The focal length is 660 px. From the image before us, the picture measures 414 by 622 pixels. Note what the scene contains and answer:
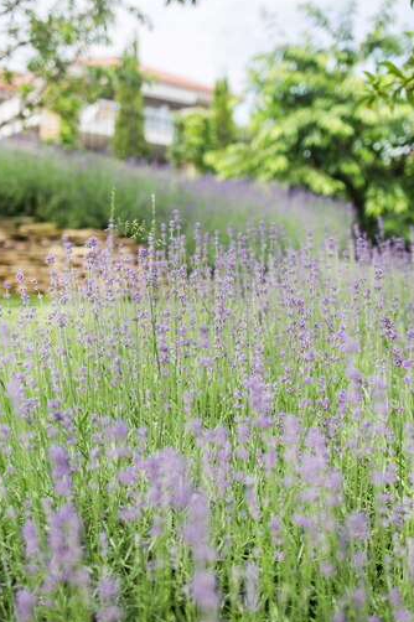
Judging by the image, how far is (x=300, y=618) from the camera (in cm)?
145

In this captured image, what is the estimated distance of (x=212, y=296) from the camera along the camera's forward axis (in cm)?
348

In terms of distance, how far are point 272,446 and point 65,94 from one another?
244 inches

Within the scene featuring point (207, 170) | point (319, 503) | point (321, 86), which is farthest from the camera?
point (207, 170)

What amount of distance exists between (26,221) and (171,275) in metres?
5.63

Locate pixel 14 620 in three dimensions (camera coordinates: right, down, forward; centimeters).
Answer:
(-45, 72, 157)

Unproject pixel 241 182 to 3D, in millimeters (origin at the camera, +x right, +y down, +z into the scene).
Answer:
(498, -1871, 9631)

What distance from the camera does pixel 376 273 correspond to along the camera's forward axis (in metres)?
2.78

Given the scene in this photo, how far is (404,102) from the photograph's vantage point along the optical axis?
9.67m

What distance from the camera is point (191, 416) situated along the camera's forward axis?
2.26 metres

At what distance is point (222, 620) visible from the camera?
5.33ft

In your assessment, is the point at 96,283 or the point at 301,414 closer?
the point at 301,414

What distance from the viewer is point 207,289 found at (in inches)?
115

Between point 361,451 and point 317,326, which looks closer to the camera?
point 361,451

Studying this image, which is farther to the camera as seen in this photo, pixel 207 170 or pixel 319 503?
pixel 207 170

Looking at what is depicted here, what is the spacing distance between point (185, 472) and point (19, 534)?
17.6 inches

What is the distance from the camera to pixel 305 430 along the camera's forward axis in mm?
2038

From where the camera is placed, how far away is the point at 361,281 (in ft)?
9.61

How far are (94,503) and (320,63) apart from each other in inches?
413

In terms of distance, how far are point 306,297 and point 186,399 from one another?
1.36 metres

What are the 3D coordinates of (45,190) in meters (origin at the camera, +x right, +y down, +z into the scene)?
(-1.94, -1.45, 7.99)

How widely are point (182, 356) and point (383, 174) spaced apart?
9.49 meters

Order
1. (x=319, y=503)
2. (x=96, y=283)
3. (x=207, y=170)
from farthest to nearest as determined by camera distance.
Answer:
1. (x=207, y=170)
2. (x=96, y=283)
3. (x=319, y=503)
